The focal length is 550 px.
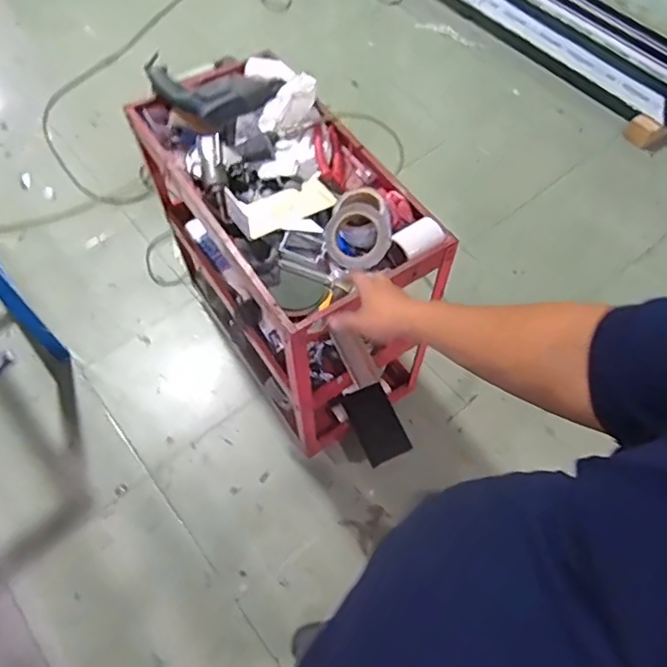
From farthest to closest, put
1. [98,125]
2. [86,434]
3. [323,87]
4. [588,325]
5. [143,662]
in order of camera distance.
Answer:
[323,87]
[98,125]
[86,434]
[143,662]
[588,325]

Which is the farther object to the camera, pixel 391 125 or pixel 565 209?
pixel 391 125

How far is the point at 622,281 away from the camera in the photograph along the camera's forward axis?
184.3cm

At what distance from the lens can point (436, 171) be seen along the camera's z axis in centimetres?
229.1

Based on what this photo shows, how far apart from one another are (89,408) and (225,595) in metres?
0.670

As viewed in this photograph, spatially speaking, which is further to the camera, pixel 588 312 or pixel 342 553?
pixel 342 553

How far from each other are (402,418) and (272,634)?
25.23 inches

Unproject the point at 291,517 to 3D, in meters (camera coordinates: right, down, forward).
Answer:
(-0.112, 0.486, 1.444)

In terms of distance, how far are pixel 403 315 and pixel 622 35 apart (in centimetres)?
229.2

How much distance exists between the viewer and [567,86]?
90.02 inches

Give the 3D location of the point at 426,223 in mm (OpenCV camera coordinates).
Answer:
(166, -197, 977)

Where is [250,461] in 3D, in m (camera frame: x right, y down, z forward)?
(-0.231, 0.357, 1.519)

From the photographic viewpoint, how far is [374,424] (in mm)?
1383

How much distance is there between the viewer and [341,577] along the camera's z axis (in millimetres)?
1370

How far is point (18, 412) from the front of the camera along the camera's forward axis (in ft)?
5.245

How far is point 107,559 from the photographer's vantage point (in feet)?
4.510

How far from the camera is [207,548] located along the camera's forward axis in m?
1.403

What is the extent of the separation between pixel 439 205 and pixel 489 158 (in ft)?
0.985

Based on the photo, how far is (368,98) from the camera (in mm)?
2427

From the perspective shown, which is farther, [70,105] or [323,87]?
[323,87]

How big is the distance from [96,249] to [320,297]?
1188 millimetres

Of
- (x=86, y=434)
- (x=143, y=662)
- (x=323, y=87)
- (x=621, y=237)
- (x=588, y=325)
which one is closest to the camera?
(x=588, y=325)

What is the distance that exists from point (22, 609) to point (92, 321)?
0.817m
